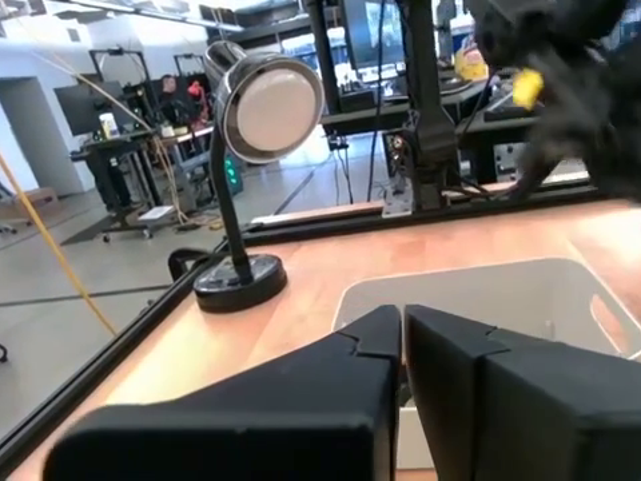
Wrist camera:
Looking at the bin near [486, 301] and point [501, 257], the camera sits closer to the bin near [486, 301].
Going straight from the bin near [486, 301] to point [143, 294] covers 2.92 metres.
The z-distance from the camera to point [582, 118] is 0.33 metres.
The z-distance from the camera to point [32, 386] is 2.17 metres.
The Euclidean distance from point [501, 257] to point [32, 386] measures 2.39 metres.
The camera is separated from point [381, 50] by 1.14 metres.
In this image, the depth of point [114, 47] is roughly 4.61 metres.
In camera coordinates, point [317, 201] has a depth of 3.36 metres.
